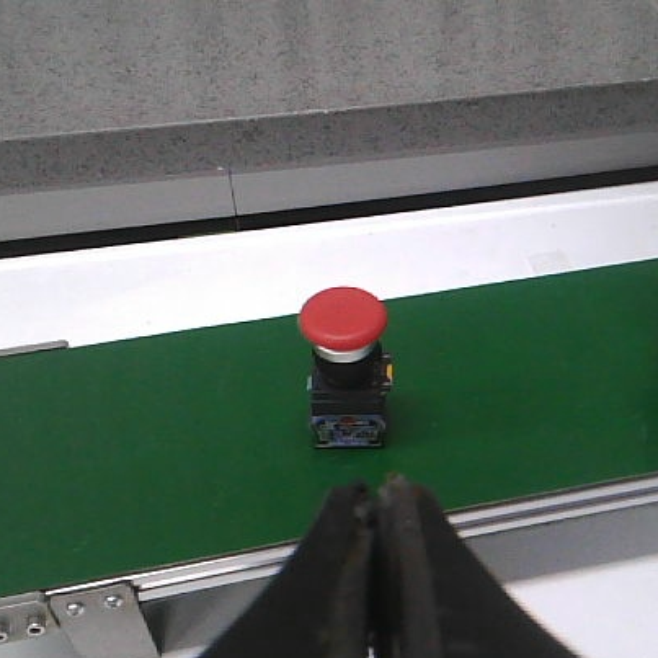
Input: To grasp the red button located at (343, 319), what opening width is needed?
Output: The width across the red button located at (343, 319) works out to 3.6 cm.
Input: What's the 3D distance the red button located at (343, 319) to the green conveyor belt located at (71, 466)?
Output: Taking depth into account, the red button located at (343, 319) and the green conveyor belt located at (71, 466) are 15.3 cm apart.
